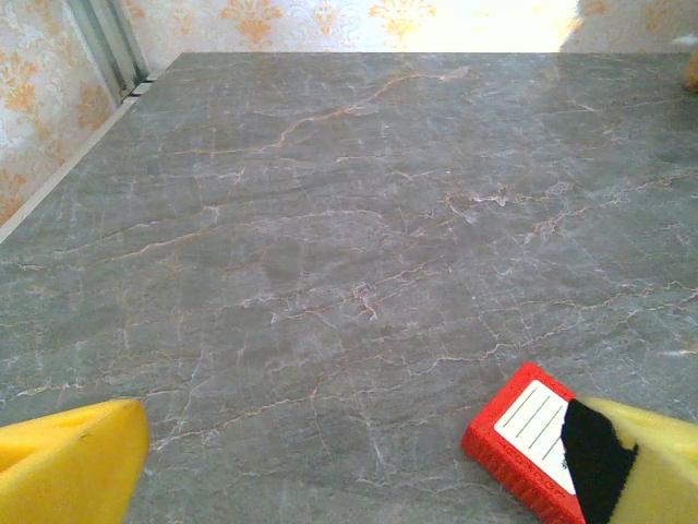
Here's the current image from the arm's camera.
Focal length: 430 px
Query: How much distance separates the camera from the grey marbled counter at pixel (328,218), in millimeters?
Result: 255 millimeters.
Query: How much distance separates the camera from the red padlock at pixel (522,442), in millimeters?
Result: 143 millimeters.
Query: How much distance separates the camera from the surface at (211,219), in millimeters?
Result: 260 millimeters.
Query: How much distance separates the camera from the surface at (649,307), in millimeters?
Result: 200 millimeters.
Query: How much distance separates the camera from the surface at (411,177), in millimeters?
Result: 277 millimeters.
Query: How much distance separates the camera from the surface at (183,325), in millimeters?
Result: 209 millimeters.
